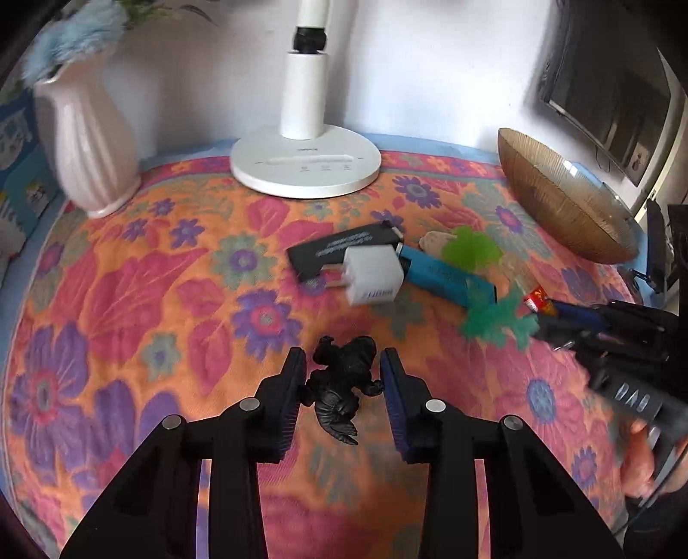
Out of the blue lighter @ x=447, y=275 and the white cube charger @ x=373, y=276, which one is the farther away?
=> the blue lighter
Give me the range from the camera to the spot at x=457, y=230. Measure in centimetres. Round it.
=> 17 cm
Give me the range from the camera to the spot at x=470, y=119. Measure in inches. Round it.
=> 14 in
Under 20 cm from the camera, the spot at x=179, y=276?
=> yes
